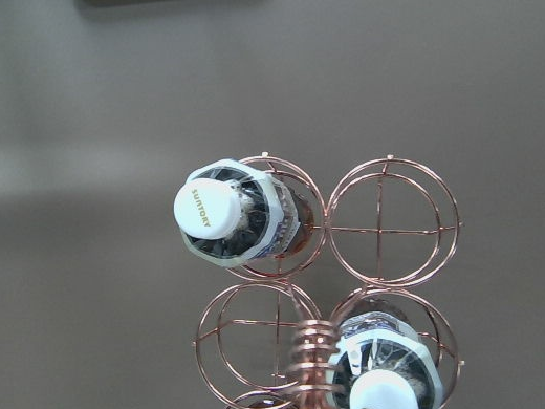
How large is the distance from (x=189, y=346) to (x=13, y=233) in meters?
0.22

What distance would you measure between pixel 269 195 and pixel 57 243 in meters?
0.30

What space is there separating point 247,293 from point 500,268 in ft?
0.82

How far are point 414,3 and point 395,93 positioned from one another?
0.10 metres

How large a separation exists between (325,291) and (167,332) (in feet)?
0.54

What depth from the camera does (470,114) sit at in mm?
497

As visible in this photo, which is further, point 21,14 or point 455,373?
point 21,14

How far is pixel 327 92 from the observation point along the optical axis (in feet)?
1.65

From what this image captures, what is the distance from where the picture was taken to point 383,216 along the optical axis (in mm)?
492

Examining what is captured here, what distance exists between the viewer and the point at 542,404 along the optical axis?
47.2 centimetres

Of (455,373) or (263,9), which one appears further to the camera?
(263,9)

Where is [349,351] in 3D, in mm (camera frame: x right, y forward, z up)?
(46, 290, -87)

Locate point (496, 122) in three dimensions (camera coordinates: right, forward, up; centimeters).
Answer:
(22.6, 49.6, 8.3)

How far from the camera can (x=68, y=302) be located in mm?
493

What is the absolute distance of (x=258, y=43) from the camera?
0.51 metres

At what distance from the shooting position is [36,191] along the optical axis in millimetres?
503

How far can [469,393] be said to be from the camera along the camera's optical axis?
475mm

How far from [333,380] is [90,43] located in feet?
1.39

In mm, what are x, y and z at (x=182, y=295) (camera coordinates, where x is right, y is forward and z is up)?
(-90, 491, -91)

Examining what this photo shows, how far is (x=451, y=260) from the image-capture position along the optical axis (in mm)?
486
